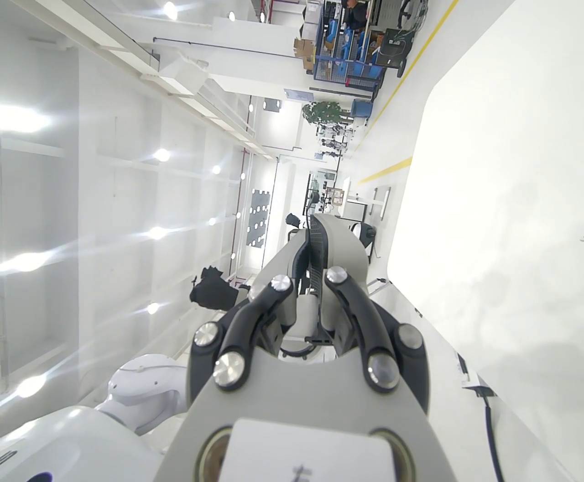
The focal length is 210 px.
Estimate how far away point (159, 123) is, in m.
4.511
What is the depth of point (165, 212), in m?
4.830
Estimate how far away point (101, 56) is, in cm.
344.8
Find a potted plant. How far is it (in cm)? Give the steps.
Location: (326, 112)
Edge pixels: (302, 113), (344, 111)
Apparent size = √((344 - 302)² + (113 - 111)²) = 42 px
True size ≈ 103.1 cm
Distance = focal length × true size / apparent size = 210 × 103.1 / 42 = 515.5 cm
